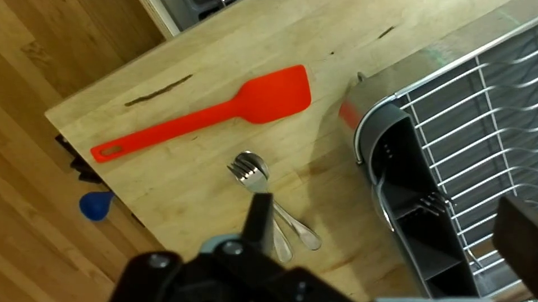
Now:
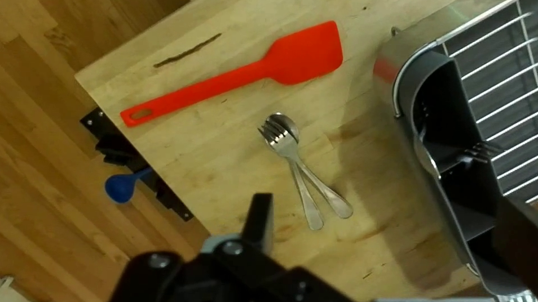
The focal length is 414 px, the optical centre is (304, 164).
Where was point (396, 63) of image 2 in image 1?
[359, 111]
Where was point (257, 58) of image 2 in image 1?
[227, 99]
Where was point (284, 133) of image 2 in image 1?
[254, 169]
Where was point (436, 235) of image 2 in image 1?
[402, 266]
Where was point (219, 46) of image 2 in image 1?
[189, 86]
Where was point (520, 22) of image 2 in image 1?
[478, 71]
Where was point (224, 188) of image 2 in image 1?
[194, 221]
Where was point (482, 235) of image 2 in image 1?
[442, 273]
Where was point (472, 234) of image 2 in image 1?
[431, 273]
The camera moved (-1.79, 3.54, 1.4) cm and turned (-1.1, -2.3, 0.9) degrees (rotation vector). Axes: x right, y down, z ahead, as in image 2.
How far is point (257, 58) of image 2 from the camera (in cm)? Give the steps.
Same point in image 1: (227, 99)
Lens distortion: small
With the camera's turn undone = (227, 99) rotated by (1.1, 2.3, -0.9) degrees = (243, 92)
Disparity in y = 92 − 58 = 34 px
Pixels from centre = 92 − 164 = -72 px
Depth = (focal length × move down − pixels from centre × move ahead) / disparity = (414 × 3.54 − (-72) × 1.4) / 34 = (1465.56 − (-100.8)) / 34 = 1566.36 / 34 = 46.1 cm
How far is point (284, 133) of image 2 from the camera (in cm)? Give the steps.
Same point in image 1: (254, 169)
Lens distortion: small
With the camera's turn undone = (254, 169) rotated by (1.1, 2.3, -0.9) degrees = (271, 162)
Disparity in y = 162 − 133 = 29 px
Pixels from centre = 162 − 164 = -2 px
Depth = (focal length × move down − pixels from centre × move ahead) / disparity = (414 × 3.54 − (-2) × 1.4) / 29 = (1465.56 − (-2.8)) / 29 = 1468.36 / 29 = 50.6 cm
